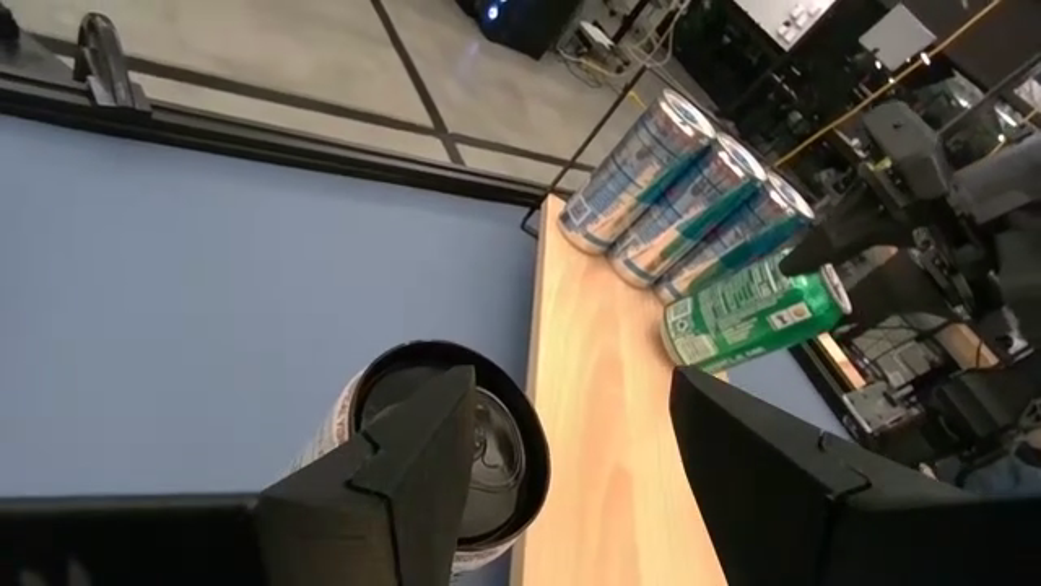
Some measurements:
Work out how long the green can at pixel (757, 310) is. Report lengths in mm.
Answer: 130
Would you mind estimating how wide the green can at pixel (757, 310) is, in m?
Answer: 0.060
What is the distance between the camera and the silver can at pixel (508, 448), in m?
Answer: 0.133
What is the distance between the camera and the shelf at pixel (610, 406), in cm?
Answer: 35.7
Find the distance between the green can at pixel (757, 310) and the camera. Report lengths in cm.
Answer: 36.2
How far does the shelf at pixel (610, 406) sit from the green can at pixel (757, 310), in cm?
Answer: 12.0
